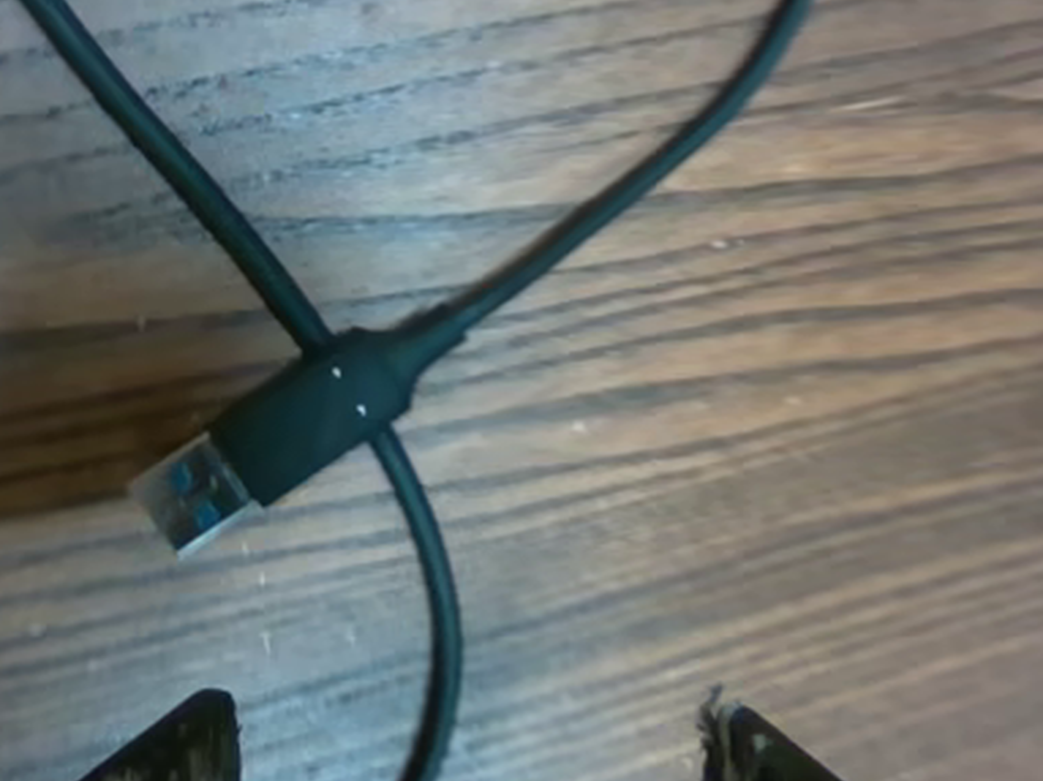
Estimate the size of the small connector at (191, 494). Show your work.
True span ≈ 1.1 cm
Edges: (166, 460), (217, 530)
Span in pixels = sqrt((217 - 166)^2 + (530 - 460)^2) = 87 px
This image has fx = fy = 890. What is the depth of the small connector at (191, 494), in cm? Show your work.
Depth = focal length * true span / span in pixels = 890 * 1.1 / 87 = 11.3 cm
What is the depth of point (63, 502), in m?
0.122
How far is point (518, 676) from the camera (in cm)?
14.8
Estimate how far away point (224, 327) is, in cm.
12.5
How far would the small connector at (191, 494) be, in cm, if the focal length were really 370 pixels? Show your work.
Depth = focal length * true span / span in pixels = 370 * 1.1 / 87 = 4.7 cm
